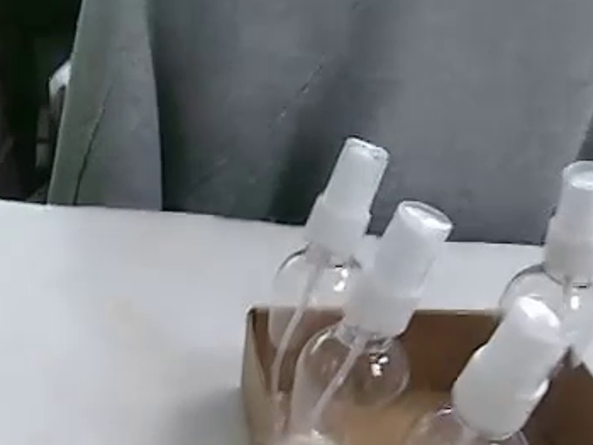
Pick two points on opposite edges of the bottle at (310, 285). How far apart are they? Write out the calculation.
True span ≈ 10.7 cm
Edges: (271, 368), (377, 147)
Span in pixels = √((377 − 271)² + (368 − 147)²) = 245 px
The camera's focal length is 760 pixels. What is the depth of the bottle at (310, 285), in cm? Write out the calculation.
Depth = focal length × true span ÷ span in pixels = 760 × 10.7 ÷ 245 = 33.2 cm
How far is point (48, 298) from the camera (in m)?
0.428
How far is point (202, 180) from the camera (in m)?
0.576
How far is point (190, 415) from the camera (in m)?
0.367
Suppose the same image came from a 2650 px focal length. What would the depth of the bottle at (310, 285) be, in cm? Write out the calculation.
Depth = focal length × true span ÷ span in pixels = 2650 × 10.7 ÷ 245 = 115.7 cm
